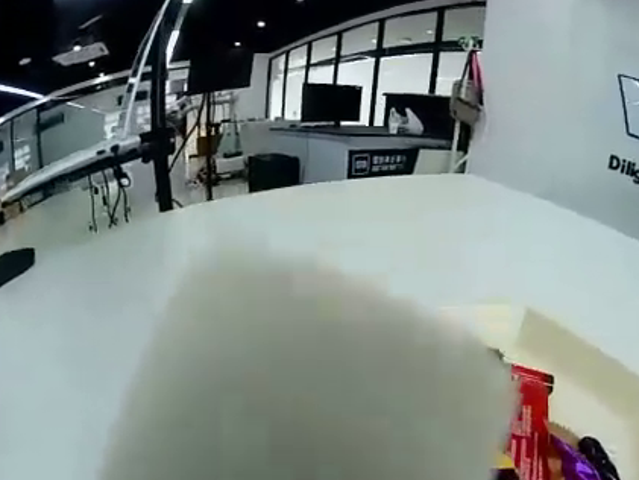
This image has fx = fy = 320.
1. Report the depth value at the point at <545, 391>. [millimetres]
Close to 123 millimetres.
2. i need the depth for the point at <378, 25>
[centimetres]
Depth: 351.2 centimetres.
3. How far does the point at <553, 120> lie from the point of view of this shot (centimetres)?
I'd estimate 171.0 centimetres.
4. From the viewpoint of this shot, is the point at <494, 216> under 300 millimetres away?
No.
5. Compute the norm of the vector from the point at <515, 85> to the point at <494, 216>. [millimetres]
The distance is about 2032 millimetres.
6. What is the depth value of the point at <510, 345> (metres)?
It's 0.170 metres away.
